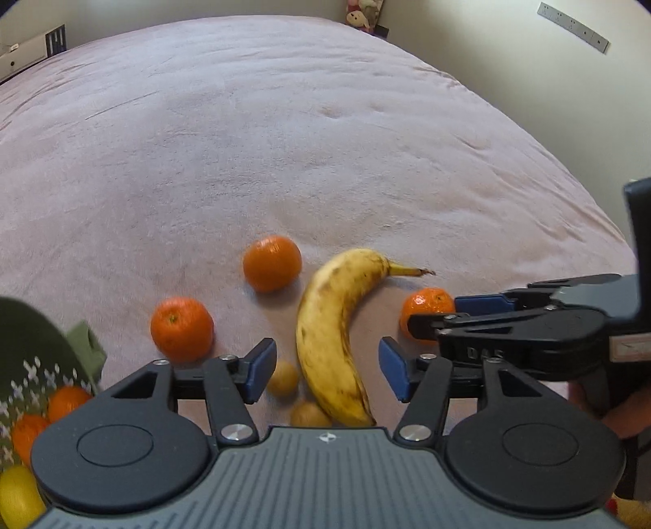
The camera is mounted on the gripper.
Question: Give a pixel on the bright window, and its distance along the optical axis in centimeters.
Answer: Bright window not found.

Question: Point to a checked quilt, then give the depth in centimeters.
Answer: Can't see any checked quilt.

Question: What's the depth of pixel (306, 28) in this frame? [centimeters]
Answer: 88.9

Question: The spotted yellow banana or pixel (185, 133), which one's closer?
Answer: spotted yellow banana

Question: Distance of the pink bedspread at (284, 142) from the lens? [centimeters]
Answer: 36.5

